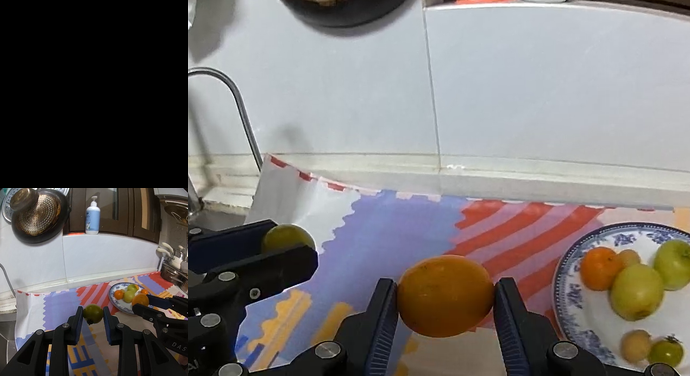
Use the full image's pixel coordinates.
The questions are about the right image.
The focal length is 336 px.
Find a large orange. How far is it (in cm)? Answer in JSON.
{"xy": [445, 295], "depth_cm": 10.7}
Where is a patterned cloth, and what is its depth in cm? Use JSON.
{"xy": [386, 225], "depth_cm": 41.3}
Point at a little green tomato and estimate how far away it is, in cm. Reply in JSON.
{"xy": [665, 351], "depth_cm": 19.7}
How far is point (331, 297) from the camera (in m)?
0.32
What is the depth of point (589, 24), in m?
0.29
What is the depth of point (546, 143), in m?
0.38
